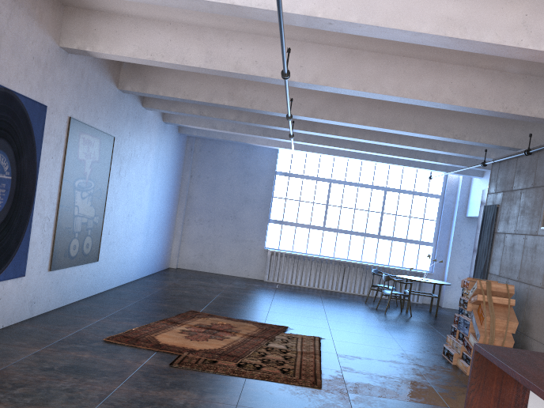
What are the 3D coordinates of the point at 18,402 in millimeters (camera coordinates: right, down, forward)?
(-2012, 1582, 5573)

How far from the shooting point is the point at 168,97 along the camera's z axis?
39.2 feet

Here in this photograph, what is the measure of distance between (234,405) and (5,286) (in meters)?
3.48

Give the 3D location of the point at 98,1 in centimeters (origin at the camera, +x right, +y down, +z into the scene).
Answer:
(-204, -238, 853)

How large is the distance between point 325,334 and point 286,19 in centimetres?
623

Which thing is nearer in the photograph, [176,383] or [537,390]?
[537,390]

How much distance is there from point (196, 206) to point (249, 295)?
15.6 feet

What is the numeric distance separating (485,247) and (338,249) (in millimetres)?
7362

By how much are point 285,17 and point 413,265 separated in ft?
45.2

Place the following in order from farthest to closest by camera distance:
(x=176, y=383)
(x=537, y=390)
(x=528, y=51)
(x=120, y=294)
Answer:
(x=120, y=294)
(x=176, y=383)
(x=528, y=51)
(x=537, y=390)

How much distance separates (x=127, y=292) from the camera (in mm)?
12905

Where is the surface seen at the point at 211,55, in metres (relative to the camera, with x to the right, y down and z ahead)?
(-0.75, -1.84, 8.93)

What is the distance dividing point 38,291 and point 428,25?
616 centimetres

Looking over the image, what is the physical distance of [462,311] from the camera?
34.0ft

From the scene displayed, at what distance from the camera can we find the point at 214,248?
1912 cm

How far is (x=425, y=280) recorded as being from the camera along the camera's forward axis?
16275 millimetres

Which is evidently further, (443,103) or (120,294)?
(120,294)

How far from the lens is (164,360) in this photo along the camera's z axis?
7725mm

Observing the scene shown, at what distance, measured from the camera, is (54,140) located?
9239 mm

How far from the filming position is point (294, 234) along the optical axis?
1914 cm

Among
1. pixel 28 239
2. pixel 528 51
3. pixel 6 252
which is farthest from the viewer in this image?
pixel 28 239

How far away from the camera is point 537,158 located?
10.2m

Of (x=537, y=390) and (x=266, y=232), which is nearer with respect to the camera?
(x=537, y=390)
